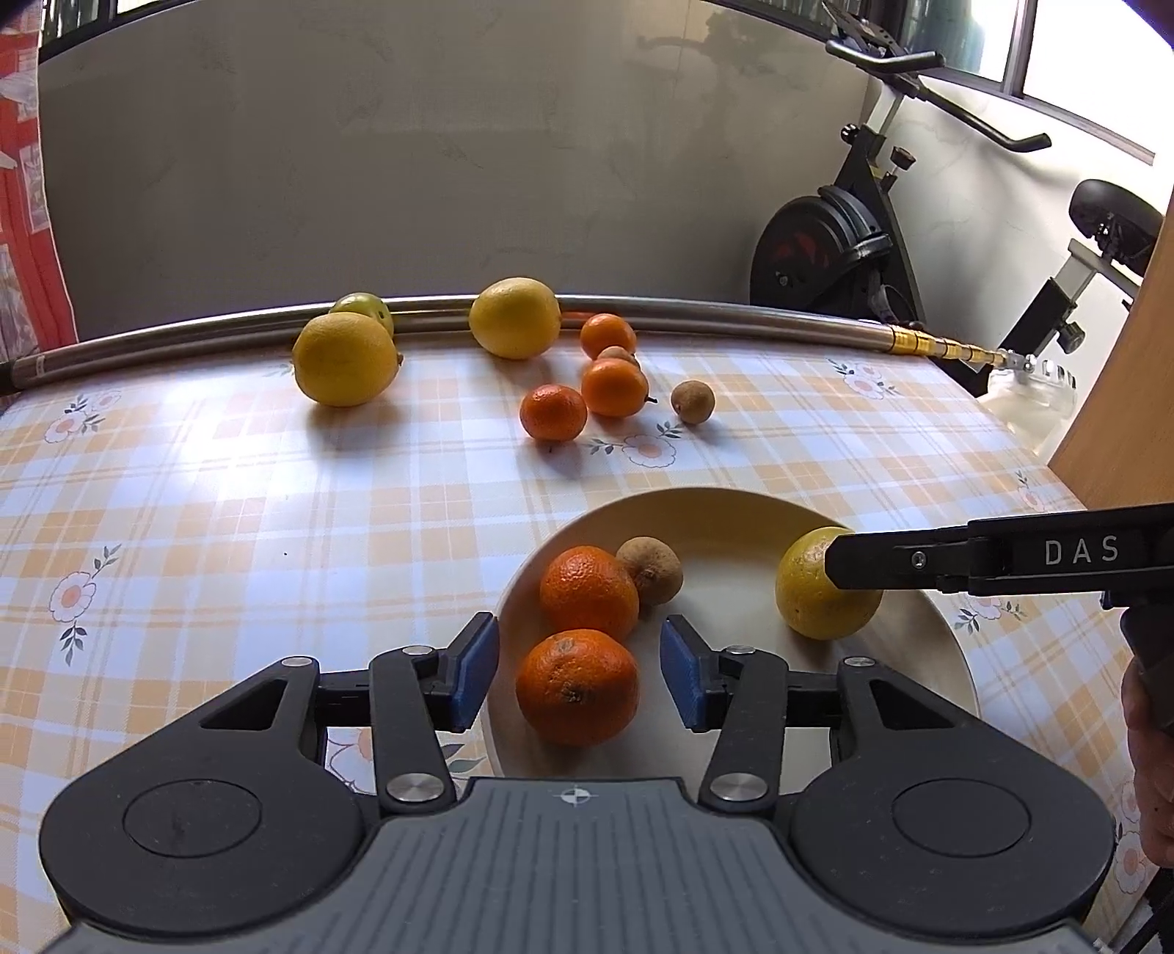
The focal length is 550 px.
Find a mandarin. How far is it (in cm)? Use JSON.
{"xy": [578, 687], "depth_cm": 15.5}
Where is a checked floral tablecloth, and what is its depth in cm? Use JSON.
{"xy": [221, 514], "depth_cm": 23.2}
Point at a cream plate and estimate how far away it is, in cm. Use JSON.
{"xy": [947, 646], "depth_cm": 19.2}
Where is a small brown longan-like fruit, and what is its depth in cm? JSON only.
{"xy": [650, 571], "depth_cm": 21.0}
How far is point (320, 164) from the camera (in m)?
1.01
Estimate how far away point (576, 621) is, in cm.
18.4
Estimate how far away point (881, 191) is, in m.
0.90
